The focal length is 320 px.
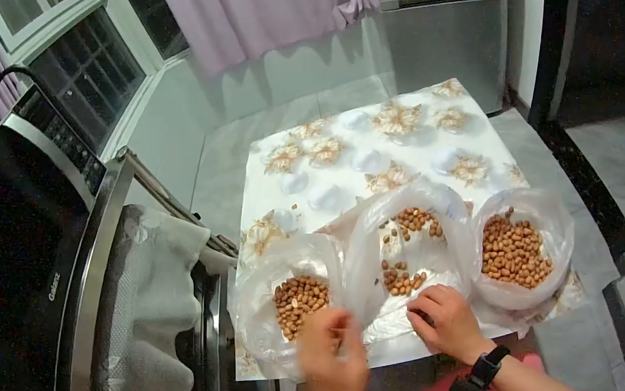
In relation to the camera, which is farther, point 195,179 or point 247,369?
point 195,179

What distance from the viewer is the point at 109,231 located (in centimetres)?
50.8

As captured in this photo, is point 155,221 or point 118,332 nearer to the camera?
point 118,332

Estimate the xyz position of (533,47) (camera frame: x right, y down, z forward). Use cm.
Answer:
(89.7, -64.5, 97.8)

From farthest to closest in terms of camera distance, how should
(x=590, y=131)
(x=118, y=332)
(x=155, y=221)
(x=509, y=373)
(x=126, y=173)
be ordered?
(x=590, y=131) → (x=155, y=221) → (x=126, y=173) → (x=118, y=332) → (x=509, y=373)

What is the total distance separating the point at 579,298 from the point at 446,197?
0.972ft

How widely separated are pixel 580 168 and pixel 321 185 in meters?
1.16

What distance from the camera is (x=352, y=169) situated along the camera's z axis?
26.91 inches

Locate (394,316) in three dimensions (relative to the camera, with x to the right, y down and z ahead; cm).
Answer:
(12.7, 19.2, 46.2)

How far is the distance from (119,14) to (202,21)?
0.54 meters

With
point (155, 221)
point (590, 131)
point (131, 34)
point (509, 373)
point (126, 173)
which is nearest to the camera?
point (509, 373)

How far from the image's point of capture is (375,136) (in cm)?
72.4

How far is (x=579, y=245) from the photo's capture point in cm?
86.5

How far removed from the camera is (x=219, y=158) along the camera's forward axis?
6.334 feet

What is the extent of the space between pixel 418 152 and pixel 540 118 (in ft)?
3.30

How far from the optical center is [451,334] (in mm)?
380

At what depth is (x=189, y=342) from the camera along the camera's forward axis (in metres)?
0.68

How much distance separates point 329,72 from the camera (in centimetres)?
174.8

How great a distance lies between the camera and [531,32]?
94.9cm

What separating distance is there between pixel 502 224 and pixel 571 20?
1.06 meters

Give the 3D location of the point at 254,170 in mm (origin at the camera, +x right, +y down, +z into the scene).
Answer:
(-147, -64, 796)

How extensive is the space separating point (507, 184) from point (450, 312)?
0.31m

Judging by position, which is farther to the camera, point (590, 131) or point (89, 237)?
point (590, 131)
